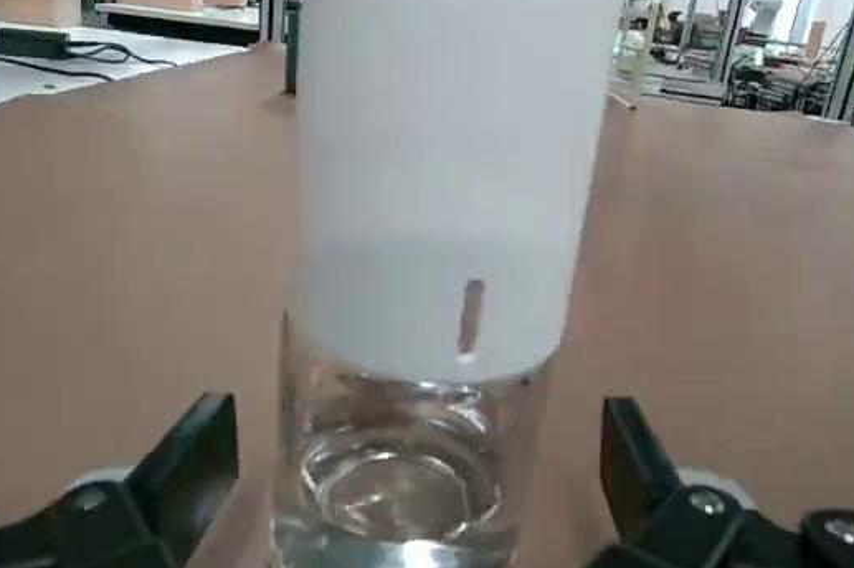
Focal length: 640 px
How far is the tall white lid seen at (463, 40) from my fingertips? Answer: 3.7 inches.
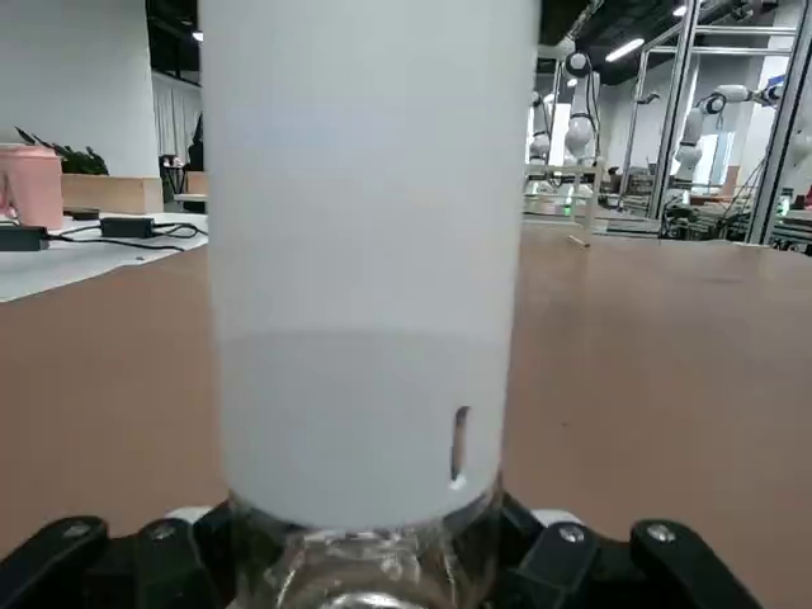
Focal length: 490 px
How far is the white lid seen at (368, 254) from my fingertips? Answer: 3.9 inches.
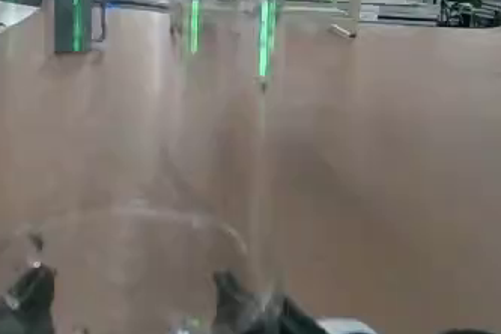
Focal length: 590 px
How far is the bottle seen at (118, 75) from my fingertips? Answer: 3.4 inches.
